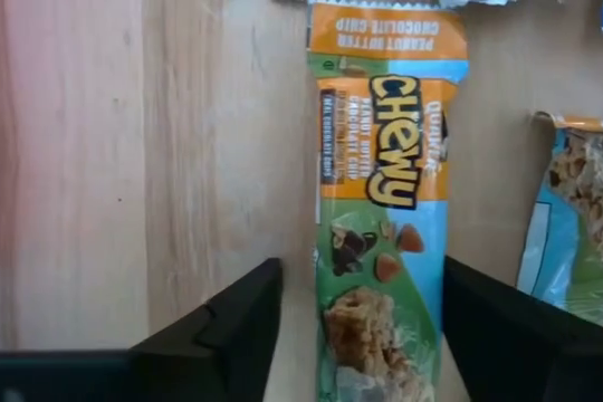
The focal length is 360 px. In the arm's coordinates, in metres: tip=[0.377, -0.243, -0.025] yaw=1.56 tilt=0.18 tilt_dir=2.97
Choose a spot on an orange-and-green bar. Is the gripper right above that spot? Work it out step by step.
Orange-and-green bar: at (385, 223)
Spot straight below the gripper: (354, 267)
Error right in the image ≈ 0.003 m
Error up in the image ≈ 0.021 m
Image right, in the arm's axes = (cos(yaw), sin(yaw)) = (cos(1.56), sin(1.56)) = (0.011, 1.000)
Image up, in the arm's axes = (-sin(yaw), cos(yaw)) = (-1.000, 0.011)
Move = error right × image right + error up × image up = 0.003 × (0.011, 1.000) + 0.021 × (-1.000, 0.011) = (-0.021, 0.003) m
Goal = tip + move = (0.377, -0.243) + (-0.021, 0.003) = (0.356, -0.240) m
Length of the move = √((-0.021)² + 0.003²) = 0.021 m
Lined up (within 0.02 m)? 0.021 ≥ 0.02, so no
